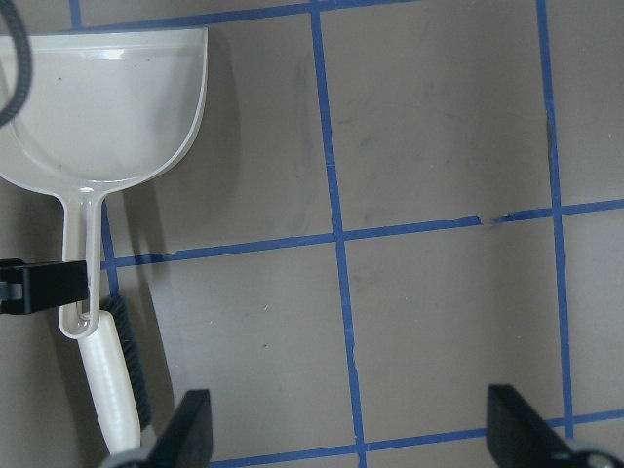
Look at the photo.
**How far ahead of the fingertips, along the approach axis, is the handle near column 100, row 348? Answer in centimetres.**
26.3

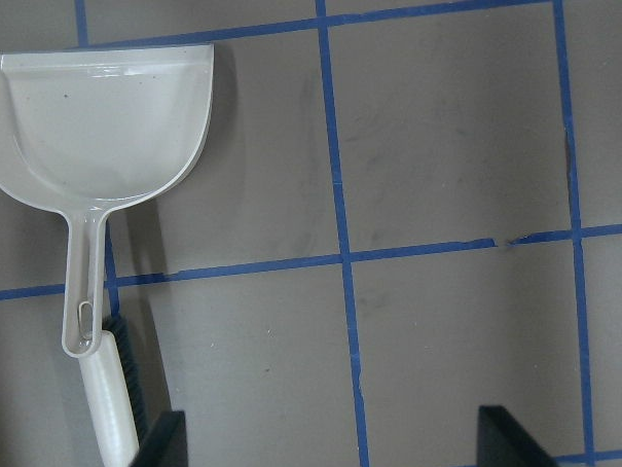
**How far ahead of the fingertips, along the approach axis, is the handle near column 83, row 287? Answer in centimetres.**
26.1

